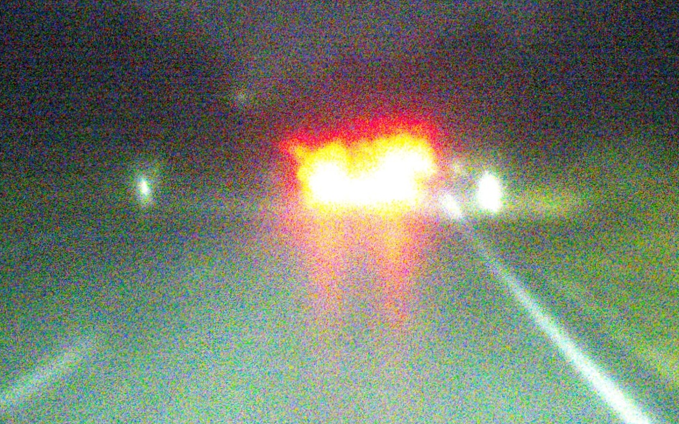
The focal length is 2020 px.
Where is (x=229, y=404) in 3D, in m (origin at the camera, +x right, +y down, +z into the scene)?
(-0.66, 1.15, 12.23)

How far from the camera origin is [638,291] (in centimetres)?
2262

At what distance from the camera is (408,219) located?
132 ft

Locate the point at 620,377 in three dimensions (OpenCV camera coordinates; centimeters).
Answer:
(191, 111, 1366)

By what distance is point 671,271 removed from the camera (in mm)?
27169

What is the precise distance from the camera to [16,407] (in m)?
12.3

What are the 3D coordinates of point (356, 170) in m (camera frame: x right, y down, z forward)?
(0.34, -0.83, 40.24)

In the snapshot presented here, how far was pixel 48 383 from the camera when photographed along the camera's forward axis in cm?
1327

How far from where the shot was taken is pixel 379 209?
4019 centimetres

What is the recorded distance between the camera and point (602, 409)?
12.1 metres

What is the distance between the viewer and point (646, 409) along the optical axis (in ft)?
39.4

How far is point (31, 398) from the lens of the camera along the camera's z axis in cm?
1253

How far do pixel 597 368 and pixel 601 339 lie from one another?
7.02 feet

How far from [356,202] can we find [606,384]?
87.9 ft
